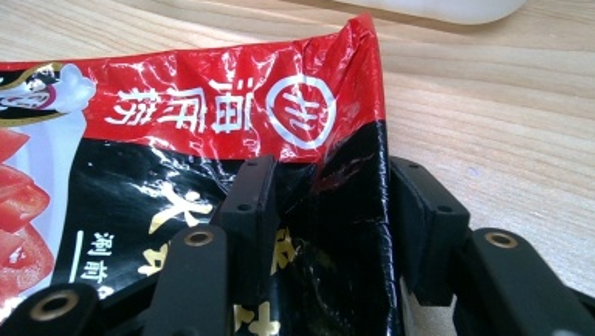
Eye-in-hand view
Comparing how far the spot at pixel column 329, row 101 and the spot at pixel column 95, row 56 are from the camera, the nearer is the spot at pixel column 329, row 101.
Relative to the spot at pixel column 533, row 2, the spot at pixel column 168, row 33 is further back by 41mm.
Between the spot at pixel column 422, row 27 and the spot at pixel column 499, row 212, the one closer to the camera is the spot at pixel column 499, row 212.
